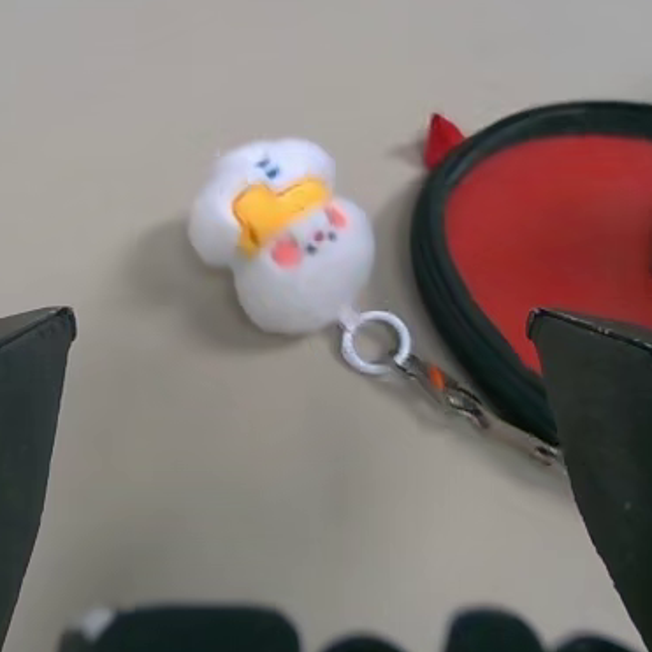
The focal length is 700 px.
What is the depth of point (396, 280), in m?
0.236
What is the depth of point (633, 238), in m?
0.244
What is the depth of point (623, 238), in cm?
24.4
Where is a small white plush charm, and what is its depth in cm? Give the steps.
Location: (269, 220)
Edges: (223, 154), (349, 310)
Apparent size = sqrt((349 - 223)^2 + (310 - 154)^2) = 201 px
Real size ≈ 6.4 cm
Depth = focal length * real size / apparent size = 700 * 6.4 / 201 = 22.3 cm
